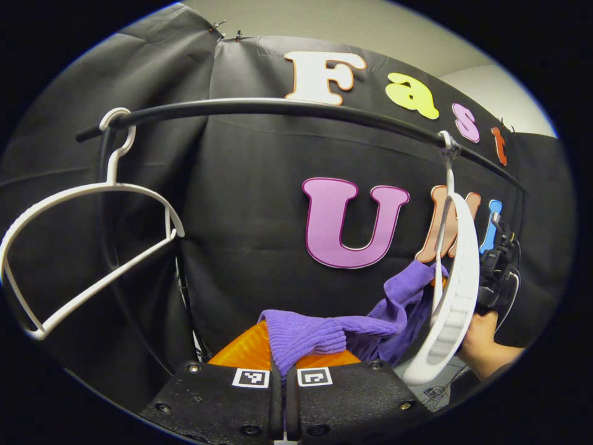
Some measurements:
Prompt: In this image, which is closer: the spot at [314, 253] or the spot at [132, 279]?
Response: the spot at [132, 279]

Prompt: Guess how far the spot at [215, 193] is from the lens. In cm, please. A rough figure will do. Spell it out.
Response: forty-six centimetres

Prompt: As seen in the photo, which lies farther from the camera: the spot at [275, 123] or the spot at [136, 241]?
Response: the spot at [275, 123]

